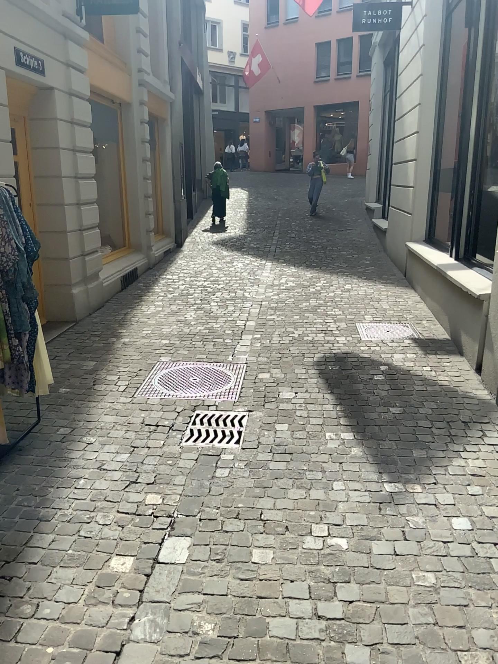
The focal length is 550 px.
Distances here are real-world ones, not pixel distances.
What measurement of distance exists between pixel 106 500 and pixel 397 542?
1.43 meters

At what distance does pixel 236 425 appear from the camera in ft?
12.2

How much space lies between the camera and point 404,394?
4.17 metres

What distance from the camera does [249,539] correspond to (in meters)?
2.49

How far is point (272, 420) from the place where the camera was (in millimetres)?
3787

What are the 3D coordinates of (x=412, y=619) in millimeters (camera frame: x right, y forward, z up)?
(601, 2018, -1079)

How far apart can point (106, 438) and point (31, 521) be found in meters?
0.95

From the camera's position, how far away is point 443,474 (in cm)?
302

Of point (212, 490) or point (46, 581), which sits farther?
point (212, 490)

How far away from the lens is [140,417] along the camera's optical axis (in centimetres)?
382

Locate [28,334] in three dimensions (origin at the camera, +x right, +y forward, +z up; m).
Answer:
(-1.34, 3.36, -0.06)

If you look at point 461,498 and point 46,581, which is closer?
point 46,581

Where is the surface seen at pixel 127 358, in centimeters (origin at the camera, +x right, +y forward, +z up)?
(-106, 482, -29)

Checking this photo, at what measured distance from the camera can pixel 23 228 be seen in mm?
3242

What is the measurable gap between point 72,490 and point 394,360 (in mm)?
3042

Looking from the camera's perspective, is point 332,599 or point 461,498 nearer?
point 332,599

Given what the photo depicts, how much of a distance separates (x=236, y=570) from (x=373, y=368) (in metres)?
2.76

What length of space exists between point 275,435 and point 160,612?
161 cm

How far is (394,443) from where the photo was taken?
3.40m

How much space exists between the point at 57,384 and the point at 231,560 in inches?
99.6

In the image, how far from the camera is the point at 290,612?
2068mm
